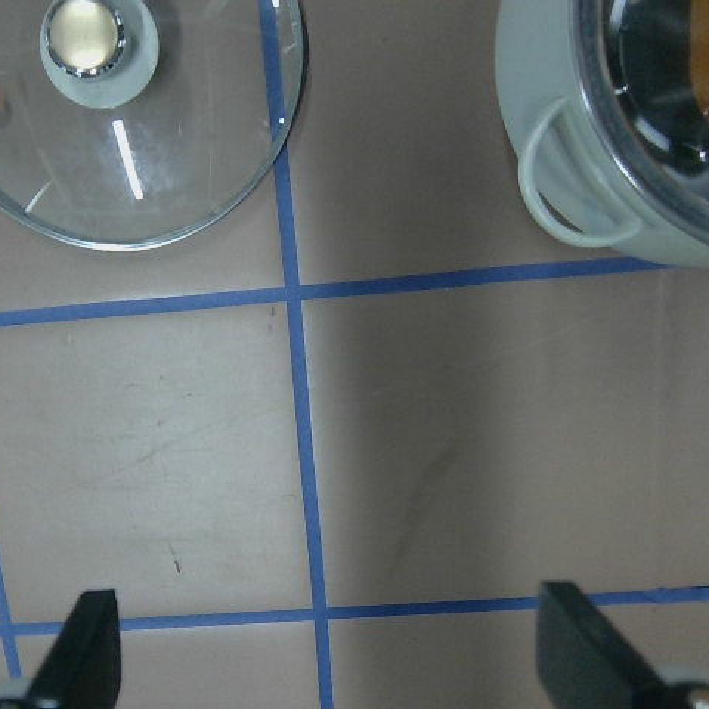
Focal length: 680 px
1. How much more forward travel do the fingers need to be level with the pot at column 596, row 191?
Measured along the approach axis, the fingertips are short of the pot at column 596, row 191 by 19 centimeters.
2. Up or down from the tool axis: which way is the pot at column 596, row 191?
In the gripper's frame, pointing straight at the pot at column 596, row 191 requires the gripper to move up.
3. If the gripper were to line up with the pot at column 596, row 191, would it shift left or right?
In the photo, the pot at column 596, row 191 is found to the right of the gripper.
